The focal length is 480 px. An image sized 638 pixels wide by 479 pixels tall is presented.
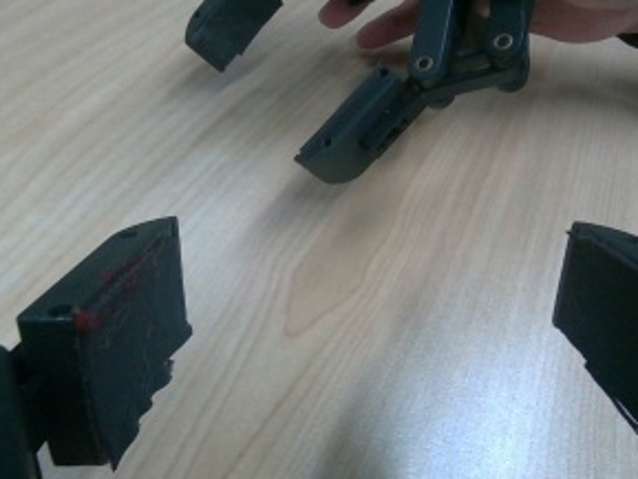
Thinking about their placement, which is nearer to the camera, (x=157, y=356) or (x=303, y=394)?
(x=157, y=356)

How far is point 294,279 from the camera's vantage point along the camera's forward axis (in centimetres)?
16.7

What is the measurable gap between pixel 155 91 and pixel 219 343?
5.04 inches

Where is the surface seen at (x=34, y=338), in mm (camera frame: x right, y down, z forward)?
(-36, 13, 61)

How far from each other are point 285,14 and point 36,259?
192 mm

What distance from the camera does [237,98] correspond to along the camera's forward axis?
222 mm

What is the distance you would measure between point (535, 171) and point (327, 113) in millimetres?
100

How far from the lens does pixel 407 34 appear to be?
25.3 centimetres

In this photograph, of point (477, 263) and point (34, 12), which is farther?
point (34, 12)

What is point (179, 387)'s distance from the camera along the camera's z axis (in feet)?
0.459

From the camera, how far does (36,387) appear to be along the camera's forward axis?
0.200ft

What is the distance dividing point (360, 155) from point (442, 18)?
0.151 feet

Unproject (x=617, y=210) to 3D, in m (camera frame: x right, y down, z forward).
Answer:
(0.132, -0.013, 0.209)

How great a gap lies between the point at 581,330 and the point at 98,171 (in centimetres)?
17.1

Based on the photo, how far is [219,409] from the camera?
138mm

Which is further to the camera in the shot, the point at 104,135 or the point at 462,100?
the point at 462,100

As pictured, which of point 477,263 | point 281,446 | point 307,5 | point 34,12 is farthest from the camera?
point 307,5

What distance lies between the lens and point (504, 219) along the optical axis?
197mm

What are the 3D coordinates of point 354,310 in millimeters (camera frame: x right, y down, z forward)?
(12, 24, 163)

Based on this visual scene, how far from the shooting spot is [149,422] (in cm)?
13.3

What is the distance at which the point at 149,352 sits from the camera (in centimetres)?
8.0

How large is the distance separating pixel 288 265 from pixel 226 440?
0.201 feet

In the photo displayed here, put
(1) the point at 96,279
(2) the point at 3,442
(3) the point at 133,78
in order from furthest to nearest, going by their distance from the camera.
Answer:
(3) the point at 133,78 > (1) the point at 96,279 > (2) the point at 3,442
